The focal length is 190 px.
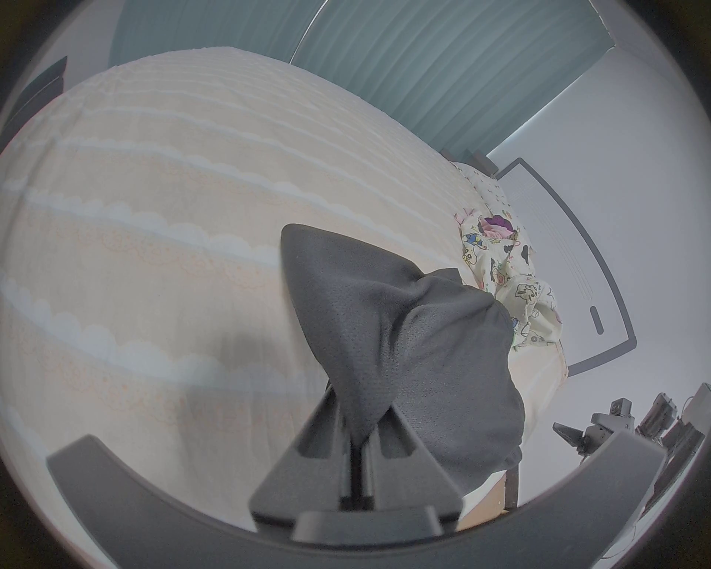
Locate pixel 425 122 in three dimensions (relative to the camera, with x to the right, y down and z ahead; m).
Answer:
(0.547, -1.242, 1.147)

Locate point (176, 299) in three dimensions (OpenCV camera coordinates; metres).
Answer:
(-0.092, 0.008, 0.077)

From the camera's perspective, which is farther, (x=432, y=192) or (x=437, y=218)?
(x=432, y=192)

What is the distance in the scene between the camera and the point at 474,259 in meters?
0.315

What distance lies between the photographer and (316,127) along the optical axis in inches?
10.16

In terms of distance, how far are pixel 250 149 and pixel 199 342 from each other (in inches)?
7.28

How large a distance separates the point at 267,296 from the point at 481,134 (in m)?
2.033

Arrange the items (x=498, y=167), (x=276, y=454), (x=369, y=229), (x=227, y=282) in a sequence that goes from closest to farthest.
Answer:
(x=276, y=454) < (x=227, y=282) < (x=369, y=229) < (x=498, y=167)

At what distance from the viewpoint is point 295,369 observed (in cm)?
9.7

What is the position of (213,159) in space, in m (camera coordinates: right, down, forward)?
(-0.123, -0.109, 0.125)

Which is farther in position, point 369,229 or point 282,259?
point 369,229

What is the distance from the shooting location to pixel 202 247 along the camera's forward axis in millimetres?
96

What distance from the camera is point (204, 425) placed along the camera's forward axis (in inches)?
2.37

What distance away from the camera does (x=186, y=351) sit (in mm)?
71

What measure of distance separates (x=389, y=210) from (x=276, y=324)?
0.659ft

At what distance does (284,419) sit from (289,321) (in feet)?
0.176

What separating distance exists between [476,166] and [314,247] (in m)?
1.871

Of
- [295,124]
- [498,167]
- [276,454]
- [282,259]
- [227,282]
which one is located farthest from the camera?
[498,167]

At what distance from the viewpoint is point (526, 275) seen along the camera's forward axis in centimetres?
27.2

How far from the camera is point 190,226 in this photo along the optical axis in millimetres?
96

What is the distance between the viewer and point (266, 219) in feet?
0.432

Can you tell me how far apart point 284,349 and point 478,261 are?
0.345m

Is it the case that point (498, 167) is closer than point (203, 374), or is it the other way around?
point (203, 374)
